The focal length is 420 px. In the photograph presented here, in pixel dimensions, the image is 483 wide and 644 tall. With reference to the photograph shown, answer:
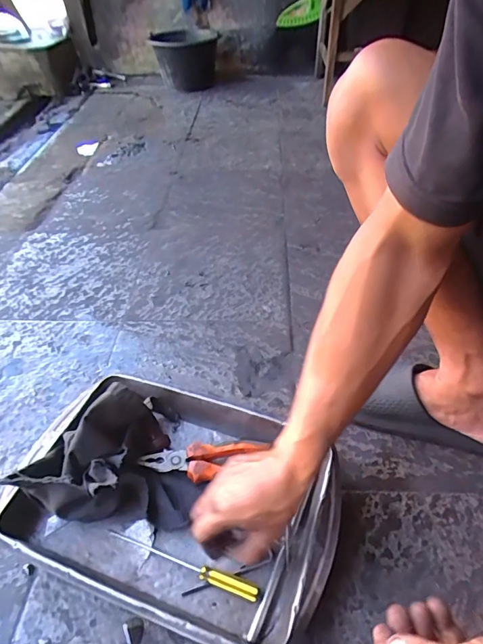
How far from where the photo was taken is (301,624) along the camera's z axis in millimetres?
386

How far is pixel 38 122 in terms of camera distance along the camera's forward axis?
5.027ft

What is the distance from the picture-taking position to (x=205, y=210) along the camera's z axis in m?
1.000

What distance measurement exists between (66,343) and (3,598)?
0.366 meters

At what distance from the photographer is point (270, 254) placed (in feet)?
2.829

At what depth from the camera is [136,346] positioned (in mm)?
697

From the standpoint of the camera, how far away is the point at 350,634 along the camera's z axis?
1.367 feet

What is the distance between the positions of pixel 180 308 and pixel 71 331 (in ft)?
0.622

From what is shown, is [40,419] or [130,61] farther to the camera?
[130,61]

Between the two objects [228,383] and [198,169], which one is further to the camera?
[198,169]

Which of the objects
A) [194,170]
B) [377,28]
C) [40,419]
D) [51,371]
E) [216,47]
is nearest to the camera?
[40,419]

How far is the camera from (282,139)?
128.5 cm

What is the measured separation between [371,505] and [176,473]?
238mm

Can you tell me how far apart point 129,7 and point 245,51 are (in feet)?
1.556

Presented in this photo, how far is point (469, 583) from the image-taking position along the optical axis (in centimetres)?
44.5

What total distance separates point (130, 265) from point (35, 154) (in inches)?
30.01

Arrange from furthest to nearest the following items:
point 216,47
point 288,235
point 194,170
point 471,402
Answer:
point 216,47, point 194,170, point 288,235, point 471,402

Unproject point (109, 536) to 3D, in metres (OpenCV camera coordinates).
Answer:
(-0.151, 0.246, 0.486)

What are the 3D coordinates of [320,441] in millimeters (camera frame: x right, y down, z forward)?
(75, 112, 397)

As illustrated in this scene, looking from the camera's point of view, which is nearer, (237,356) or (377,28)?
(237,356)

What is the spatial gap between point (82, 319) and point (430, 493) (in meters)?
0.599

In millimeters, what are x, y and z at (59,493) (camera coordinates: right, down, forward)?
(-192, 182, 447)

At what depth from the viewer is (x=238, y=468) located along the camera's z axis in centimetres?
43.6
